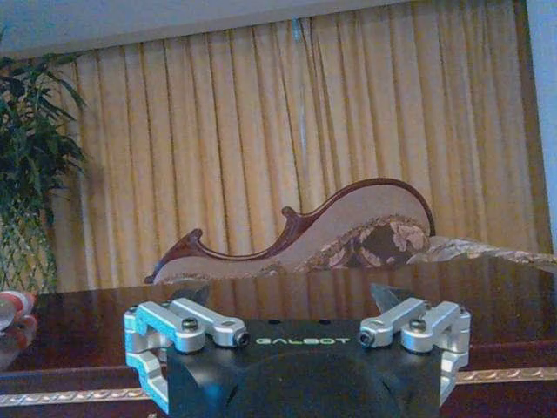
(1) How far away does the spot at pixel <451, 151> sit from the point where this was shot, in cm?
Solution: Close to 244 cm.
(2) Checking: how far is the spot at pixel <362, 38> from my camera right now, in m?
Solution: It's roughly 2.49 m from the lens.
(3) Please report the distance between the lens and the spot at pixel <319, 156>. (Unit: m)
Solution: Around 2.48 m.
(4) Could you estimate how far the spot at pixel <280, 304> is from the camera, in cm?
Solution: I'd say 60 cm.
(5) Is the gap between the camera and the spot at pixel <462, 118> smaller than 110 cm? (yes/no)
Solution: no
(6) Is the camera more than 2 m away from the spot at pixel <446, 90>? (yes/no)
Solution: yes
